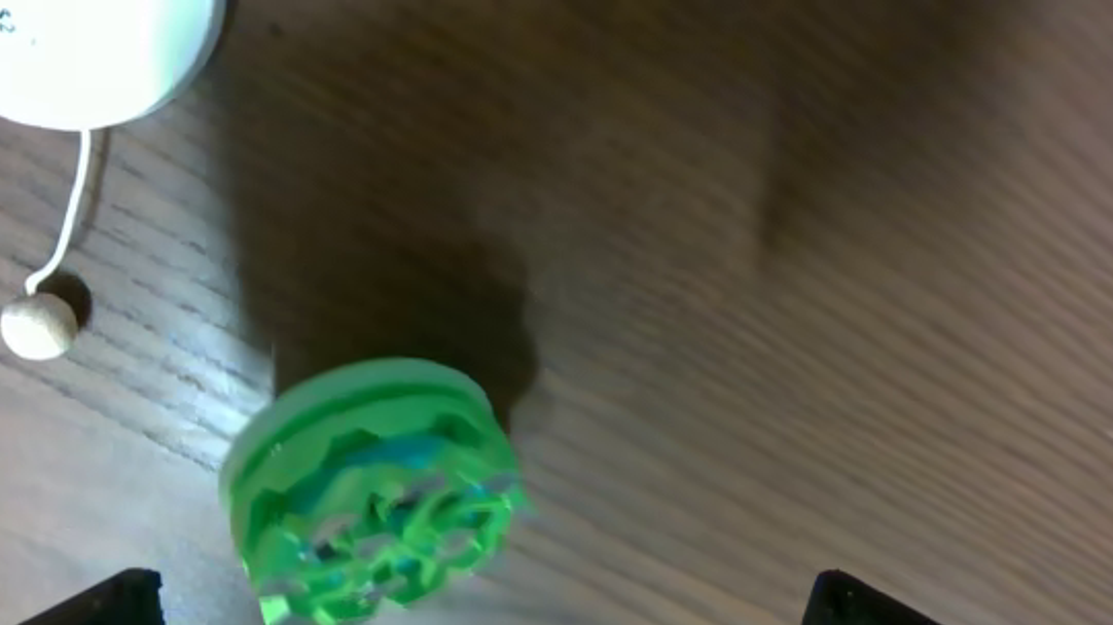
Input: Does the green toy stretch wider than 3 cm?
Output: yes
